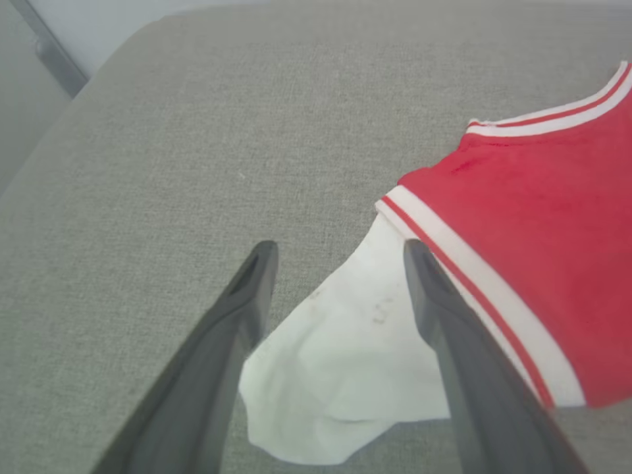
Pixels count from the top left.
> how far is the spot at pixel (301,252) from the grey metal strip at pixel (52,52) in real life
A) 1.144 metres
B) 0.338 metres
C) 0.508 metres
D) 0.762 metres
D
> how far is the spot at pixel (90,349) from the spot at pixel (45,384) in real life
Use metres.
0.026 metres.
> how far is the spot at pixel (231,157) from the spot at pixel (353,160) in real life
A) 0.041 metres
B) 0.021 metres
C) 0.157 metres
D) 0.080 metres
D
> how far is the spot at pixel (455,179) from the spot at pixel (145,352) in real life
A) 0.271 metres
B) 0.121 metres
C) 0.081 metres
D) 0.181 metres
D
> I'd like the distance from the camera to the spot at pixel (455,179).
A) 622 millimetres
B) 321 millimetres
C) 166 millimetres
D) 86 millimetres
C
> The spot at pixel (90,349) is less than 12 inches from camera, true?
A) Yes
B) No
A
